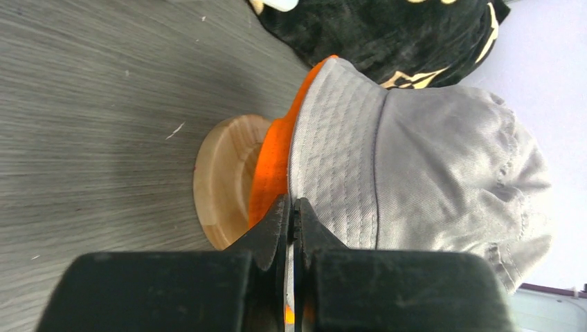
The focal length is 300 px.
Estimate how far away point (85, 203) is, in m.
0.186
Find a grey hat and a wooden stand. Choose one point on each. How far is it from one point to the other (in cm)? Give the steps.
Grey hat: at (419, 174), depth ≈ 16.3 cm
Wooden stand: at (229, 151), depth ≈ 27.7 cm
Gap in the image plane ≈ 12.9 cm
Depth gap = 27.7 − 16.3 = 11.4 cm
Distance = √(gap in the image plane² + depth gap²) = √(12.9² + 11.4²) = 17.2 cm
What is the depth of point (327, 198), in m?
0.156
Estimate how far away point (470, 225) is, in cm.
15.6
